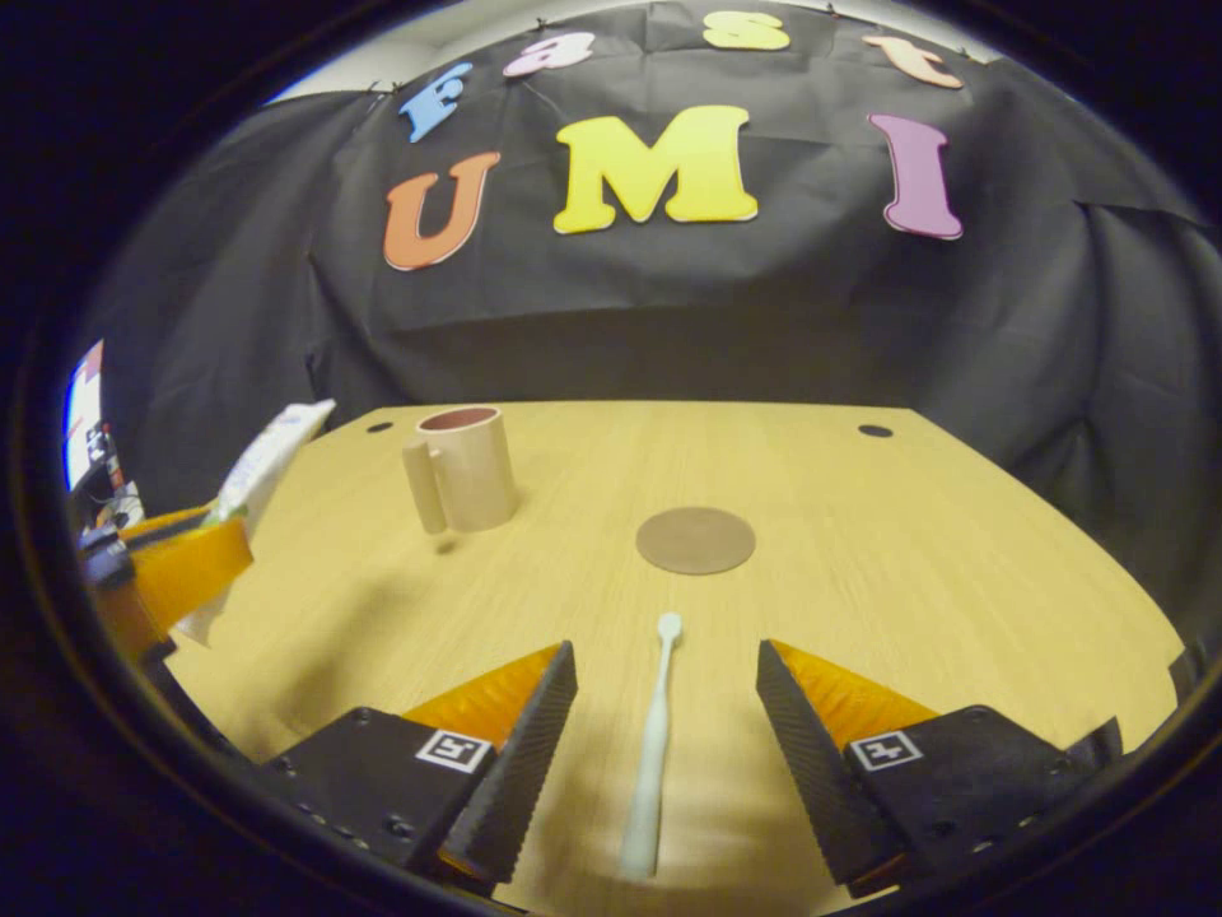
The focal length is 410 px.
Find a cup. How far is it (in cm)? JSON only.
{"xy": [455, 454], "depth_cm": 29.2}
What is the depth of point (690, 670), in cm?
19.7
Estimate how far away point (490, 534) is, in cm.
32.1
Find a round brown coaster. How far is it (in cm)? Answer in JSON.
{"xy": [698, 539], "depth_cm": 31.8}
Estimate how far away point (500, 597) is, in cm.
24.7
